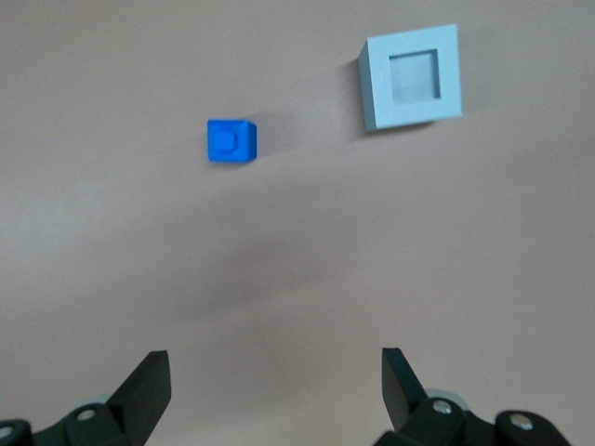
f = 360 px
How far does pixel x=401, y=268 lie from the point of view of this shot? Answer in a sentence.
Its depth is about 49.4 cm.
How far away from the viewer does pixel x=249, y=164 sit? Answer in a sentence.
That's 47.7 cm.
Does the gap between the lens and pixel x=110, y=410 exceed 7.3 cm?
yes
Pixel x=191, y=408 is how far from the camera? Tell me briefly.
Somewhere near 54.1 cm.
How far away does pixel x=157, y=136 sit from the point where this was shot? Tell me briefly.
Estimated at 47.5 cm.
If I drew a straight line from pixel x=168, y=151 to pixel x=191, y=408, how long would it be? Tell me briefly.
Around 38.3 cm.
